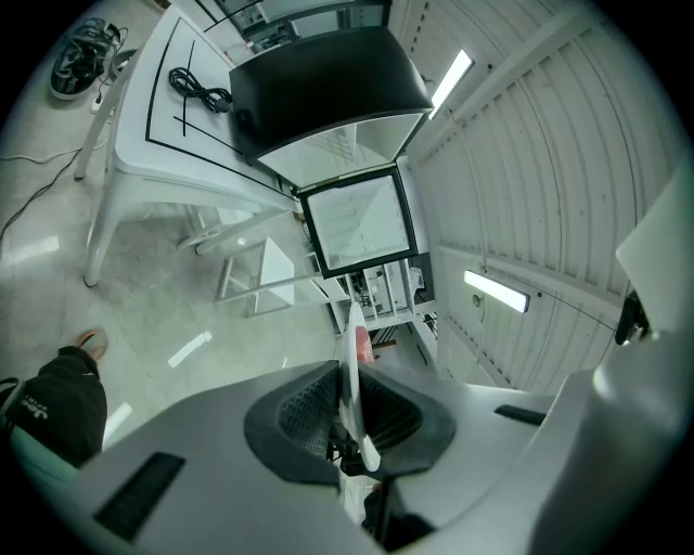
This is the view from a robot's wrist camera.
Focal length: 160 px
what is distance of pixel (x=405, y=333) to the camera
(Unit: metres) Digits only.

5.39

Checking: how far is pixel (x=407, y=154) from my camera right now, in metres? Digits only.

3.10

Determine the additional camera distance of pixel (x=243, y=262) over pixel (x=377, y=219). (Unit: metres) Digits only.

0.62

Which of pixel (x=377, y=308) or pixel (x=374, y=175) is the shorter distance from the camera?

pixel (x=374, y=175)

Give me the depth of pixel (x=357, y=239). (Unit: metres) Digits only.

0.72

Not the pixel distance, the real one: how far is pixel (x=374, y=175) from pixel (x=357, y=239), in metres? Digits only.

0.29

